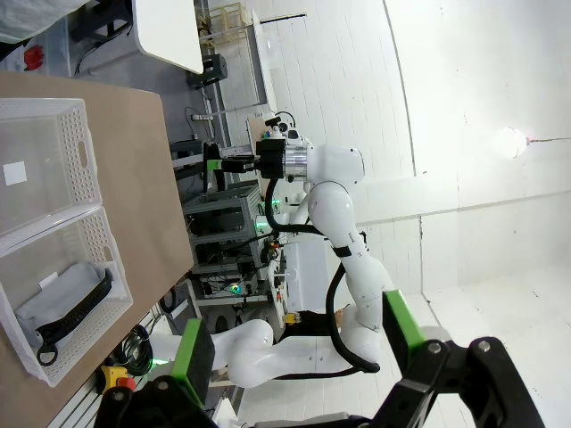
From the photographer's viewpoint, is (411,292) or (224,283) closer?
(224,283)

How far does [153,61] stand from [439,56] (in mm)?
3508

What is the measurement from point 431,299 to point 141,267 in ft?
14.567

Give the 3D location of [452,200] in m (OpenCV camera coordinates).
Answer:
(2.303, -0.261, 4.074)

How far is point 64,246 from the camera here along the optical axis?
0.515m

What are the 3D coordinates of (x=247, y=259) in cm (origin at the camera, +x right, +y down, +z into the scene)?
(-35.6, 37.8, 297.1)

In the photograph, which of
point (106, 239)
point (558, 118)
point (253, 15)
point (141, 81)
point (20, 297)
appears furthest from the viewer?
point (558, 118)

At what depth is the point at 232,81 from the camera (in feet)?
13.811

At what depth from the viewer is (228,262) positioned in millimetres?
2957

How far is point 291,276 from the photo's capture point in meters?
2.658

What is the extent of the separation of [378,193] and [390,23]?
2.348m

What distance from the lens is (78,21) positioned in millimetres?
1439

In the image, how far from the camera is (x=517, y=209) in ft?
12.871

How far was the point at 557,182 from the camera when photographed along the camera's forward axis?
144.91 inches

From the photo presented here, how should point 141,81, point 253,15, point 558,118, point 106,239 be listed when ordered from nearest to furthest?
1. point 106,239
2. point 141,81
3. point 253,15
4. point 558,118

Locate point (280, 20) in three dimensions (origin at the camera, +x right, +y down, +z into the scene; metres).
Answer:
(-0.075, -2.682, 3.822)

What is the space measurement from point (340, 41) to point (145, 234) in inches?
155.84

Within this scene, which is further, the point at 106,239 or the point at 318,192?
the point at 318,192

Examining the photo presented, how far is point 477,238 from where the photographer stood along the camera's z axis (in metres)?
4.147

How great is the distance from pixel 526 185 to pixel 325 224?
4.681 m

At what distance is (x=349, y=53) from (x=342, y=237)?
12.826ft

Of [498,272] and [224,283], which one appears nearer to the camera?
[224,283]

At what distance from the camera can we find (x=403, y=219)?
4.262 meters
